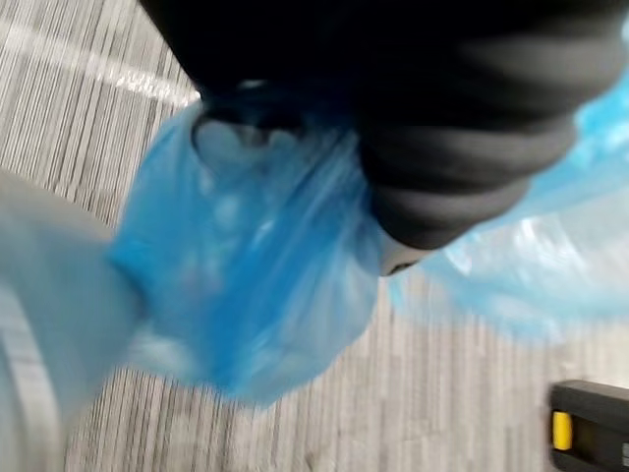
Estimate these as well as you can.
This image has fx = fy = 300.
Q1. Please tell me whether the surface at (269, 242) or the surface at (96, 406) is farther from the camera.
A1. The more distant is the surface at (96, 406).

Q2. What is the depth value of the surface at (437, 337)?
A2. The surface at (437, 337) sits about 83.1 cm away.

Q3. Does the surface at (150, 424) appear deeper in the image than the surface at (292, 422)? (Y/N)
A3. N

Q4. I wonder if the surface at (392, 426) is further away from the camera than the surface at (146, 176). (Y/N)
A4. Y

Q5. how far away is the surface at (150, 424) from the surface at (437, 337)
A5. 69.5 cm or so.

